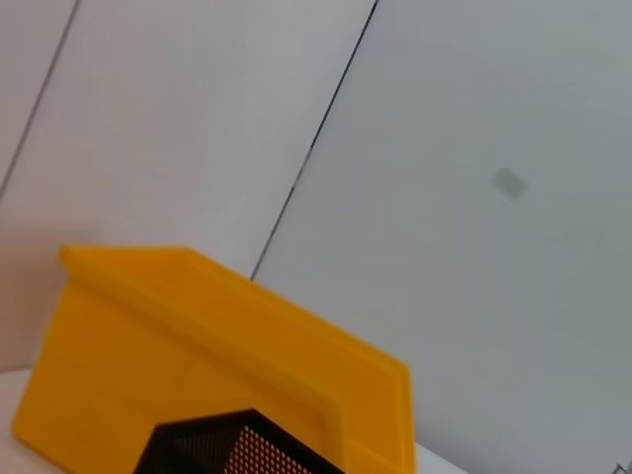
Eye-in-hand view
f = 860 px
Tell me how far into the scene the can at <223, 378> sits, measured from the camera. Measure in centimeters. 45.1 cm.
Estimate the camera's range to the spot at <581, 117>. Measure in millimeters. 774 mm.
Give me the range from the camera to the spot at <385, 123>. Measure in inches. 32.5 in.
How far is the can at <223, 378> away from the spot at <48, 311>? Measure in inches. 7.8 in.
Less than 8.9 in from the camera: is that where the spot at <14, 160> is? No.
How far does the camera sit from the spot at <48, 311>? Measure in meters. 0.595 m.
